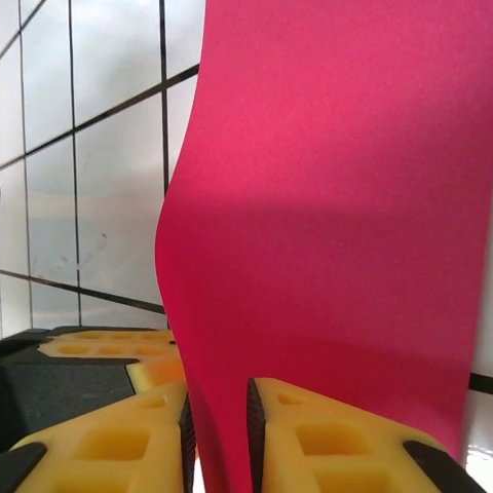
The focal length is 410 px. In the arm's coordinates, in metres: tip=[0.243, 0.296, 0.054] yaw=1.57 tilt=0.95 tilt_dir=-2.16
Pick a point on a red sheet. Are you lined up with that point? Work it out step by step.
Red sheet: at (321, 235)
Spot straight below the gripper: (328, 365)
Gap right in the picture ≈ -0.001 m
Gap up in the picture ≈ 0.038 m
Picture right, in the arm's axes = (cos(yaw), sin(yaw)) = (cos(1.57), sin(1.57)) = (0.001, 1.000)
Picture up, in the arm's axes = (-sin(yaw), cos(yaw)) = (-1.000, 0.001)
Move = gap right × picture right + gap up × picture up = -0.001 × (0.001, 1.000) + 0.038 × (-1.000, 0.001) = (-0.038, -0.001) m
New position = tip + move = (0.243, 0.296) + (-0.038, -0.001) = (0.205, 0.295) m
Length of the move = √((-0.038)² + (-0.001)²) = 0.038 m
Lined up (within 0.02 m)? 0.038 ≥ 0.02, so no
